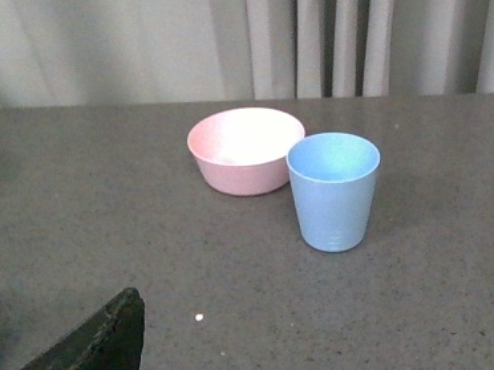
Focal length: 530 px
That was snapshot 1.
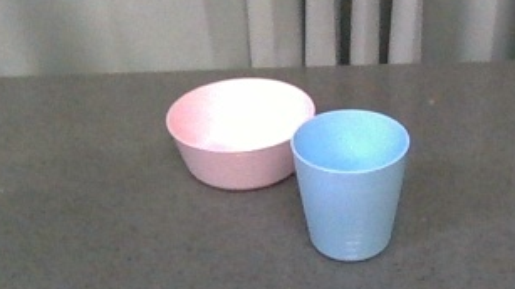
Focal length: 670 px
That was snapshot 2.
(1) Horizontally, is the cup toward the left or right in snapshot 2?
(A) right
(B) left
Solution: (A) right
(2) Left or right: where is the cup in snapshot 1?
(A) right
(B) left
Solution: (A) right
